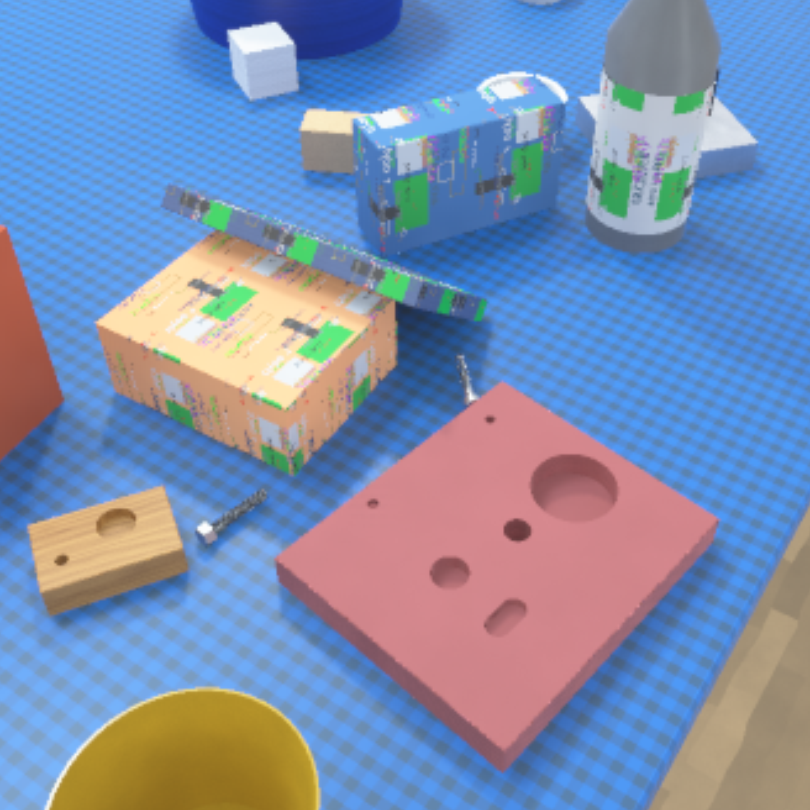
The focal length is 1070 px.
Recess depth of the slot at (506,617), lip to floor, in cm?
0.5 centimeters.
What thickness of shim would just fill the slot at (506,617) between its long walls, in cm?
1.2 centimeters.
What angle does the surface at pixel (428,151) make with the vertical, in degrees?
1°.
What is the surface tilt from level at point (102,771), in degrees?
81°.
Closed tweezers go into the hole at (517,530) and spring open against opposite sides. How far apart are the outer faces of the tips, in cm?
1.3 centimeters.
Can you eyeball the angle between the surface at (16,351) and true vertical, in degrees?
0°.
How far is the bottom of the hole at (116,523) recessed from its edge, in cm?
0.6 centimeters.
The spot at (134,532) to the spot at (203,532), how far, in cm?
3.0 centimeters.
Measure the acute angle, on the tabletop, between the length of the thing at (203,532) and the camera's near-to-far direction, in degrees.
47°.
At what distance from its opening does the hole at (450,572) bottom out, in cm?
0.8 centimeters.
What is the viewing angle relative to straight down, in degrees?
44°.
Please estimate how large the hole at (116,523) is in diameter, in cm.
1.8 centimeters.
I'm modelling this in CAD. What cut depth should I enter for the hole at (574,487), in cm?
1.5 centimeters.
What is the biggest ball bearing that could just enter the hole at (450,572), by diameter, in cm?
1.8 centimeters.
